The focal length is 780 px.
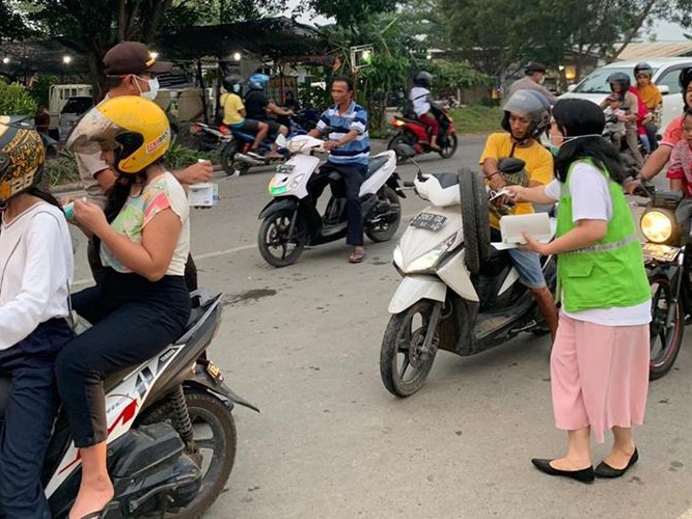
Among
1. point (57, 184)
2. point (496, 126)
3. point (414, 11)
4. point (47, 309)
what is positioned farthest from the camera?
point (414, 11)

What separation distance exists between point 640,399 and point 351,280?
3.19 meters

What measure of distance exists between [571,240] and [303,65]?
16.1 meters

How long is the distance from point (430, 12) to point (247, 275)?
39028 millimetres

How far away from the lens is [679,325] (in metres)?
4.20

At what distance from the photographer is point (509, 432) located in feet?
11.6

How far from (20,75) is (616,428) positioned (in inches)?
698

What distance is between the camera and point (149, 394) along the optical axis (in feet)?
8.30

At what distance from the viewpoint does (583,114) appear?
296 cm

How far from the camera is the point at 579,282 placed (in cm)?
301

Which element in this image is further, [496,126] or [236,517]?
[496,126]

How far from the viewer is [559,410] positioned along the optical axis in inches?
123

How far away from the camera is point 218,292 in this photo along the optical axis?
19.0 feet

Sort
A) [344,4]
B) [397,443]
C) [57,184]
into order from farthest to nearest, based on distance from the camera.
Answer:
[344,4], [57,184], [397,443]

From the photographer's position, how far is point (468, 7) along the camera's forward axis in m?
32.4

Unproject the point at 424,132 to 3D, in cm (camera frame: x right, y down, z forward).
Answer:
(129, -208, 1267)

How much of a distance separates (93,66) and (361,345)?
12762 millimetres

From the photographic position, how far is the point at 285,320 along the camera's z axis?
5160mm

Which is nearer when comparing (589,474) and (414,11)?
(589,474)

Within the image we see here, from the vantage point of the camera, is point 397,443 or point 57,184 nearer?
point 397,443

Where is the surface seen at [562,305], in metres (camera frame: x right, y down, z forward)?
(0.87, 0.19, 3.12)

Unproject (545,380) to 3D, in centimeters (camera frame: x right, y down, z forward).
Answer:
(106, 64, 414)

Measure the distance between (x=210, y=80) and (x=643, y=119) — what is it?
479 inches
